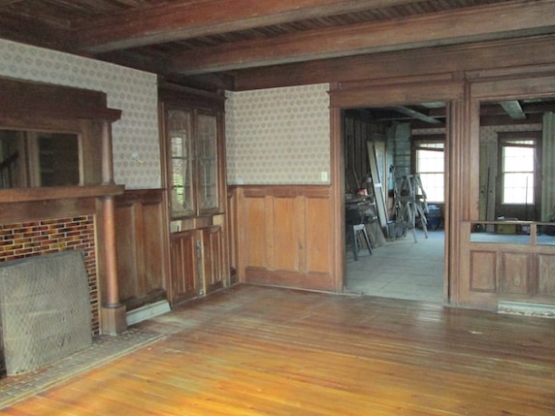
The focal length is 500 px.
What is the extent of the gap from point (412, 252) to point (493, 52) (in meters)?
4.47

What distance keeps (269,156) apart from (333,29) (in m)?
2.15

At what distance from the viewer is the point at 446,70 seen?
530 centimetres

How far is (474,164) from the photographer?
525cm

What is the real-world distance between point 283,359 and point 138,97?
3.01m

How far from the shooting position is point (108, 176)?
4583mm

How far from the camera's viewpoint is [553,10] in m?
3.97

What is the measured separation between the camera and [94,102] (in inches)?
182

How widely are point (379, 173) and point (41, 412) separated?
8826 mm

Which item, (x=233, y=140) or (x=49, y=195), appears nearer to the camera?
(x=49, y=195)

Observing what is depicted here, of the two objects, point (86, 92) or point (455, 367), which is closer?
point (455, 367)

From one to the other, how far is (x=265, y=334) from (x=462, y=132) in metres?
2.94

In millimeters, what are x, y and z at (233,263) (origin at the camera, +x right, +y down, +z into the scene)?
(-585, 735, 6662)

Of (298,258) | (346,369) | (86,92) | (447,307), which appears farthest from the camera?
(298,258)

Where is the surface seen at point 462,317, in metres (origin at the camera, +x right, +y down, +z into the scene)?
(1.86, 1.10, 5.01)

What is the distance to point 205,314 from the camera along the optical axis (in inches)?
209

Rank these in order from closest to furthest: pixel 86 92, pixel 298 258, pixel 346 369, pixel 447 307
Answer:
pixel 346 369 → pixel 86 92 → pixel 447 307 → pixel 298 258

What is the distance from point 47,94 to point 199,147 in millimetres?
2155

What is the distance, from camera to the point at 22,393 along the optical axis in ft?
11.5

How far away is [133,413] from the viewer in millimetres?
3208

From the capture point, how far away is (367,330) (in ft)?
15.4

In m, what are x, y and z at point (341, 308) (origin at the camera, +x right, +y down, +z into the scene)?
(0.69, 1.10, 5.43)
